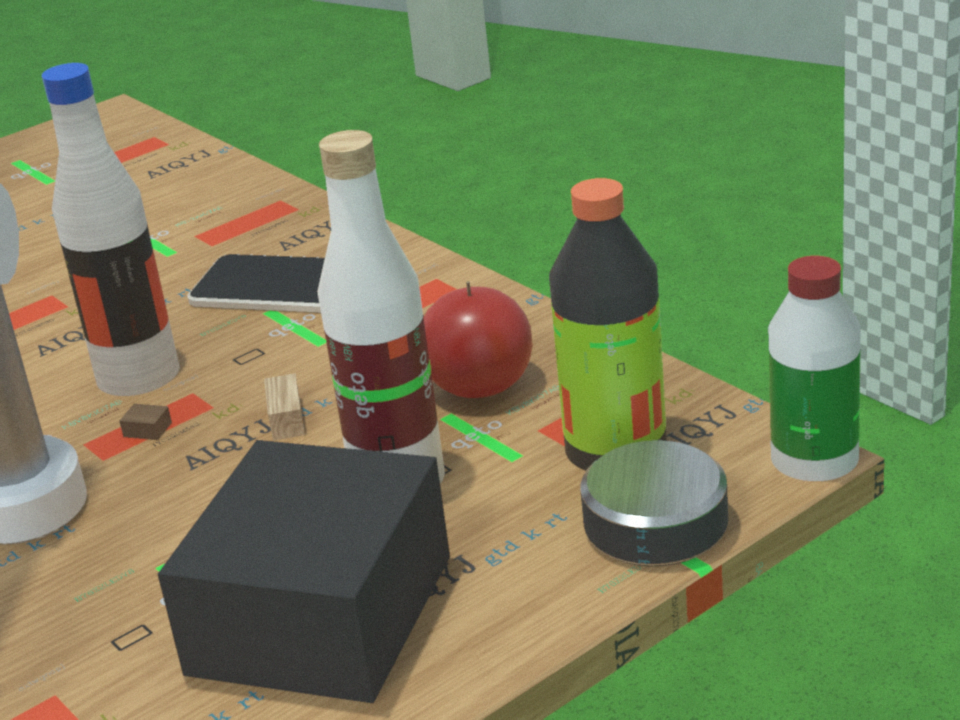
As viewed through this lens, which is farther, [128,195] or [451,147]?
[451,147]

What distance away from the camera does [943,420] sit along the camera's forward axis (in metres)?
2.39

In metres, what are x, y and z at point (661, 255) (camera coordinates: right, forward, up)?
(0.312, 2.906, 0.179)

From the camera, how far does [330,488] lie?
941 millimetres

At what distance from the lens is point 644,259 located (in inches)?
39.29

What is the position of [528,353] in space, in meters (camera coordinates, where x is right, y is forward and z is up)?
(0.032, 1.124, 0.004)

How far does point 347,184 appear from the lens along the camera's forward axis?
3.125 feet

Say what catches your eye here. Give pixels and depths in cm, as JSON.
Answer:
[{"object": "can", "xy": [654, 503], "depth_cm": 96.0}, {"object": "box", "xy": [308, 569], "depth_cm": 87.9}]

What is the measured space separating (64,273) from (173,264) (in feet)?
0.29

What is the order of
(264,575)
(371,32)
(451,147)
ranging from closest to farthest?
(264,575)
(451,147)
(371,32)

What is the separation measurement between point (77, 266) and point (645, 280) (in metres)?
0.40

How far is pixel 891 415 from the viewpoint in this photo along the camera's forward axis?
7.929 ft

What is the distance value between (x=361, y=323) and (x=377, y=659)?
0.657ft

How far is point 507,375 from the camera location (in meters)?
1.11

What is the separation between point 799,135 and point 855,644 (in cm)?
148.9

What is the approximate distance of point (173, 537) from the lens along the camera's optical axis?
104.0 centimetres

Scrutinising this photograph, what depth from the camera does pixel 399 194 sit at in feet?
10.59

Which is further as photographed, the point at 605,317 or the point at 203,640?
the point at 605,317
